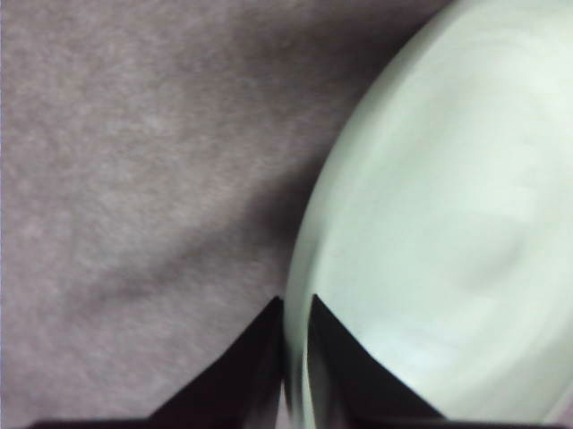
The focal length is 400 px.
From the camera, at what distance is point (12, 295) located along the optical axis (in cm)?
12.8

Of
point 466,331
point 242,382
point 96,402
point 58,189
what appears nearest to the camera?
point 242,382

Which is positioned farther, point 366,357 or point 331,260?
point 331,260

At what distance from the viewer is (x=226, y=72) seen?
0.125m

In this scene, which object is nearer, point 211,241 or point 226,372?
point 226,372

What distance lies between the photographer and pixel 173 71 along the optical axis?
0.397ft

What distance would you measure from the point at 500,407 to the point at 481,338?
39mm

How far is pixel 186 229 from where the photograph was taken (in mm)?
137

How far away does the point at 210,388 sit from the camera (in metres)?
0.076

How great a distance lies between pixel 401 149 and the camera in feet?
0.454

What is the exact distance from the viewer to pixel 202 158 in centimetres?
13.1

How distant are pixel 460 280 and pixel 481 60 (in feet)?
0.287

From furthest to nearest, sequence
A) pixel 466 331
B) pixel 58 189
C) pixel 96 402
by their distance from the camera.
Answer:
pixel 466 331 > pixel 96 402 > pixel 58 189

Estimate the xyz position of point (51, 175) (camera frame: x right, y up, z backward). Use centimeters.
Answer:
(-7.2, 1.1, -12.1)

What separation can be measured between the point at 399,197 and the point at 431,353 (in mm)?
73

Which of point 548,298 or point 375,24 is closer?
point 375,24

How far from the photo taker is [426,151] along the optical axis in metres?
0.145

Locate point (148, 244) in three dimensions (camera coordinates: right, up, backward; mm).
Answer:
(-49, -10, -135)

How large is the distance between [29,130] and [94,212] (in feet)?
0.095

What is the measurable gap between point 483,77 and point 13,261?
16.4 centimetres

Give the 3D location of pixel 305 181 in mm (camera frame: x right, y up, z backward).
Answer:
(4, 11, -145)

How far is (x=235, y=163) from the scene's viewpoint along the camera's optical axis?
13.4cm

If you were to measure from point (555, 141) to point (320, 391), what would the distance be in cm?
14.5
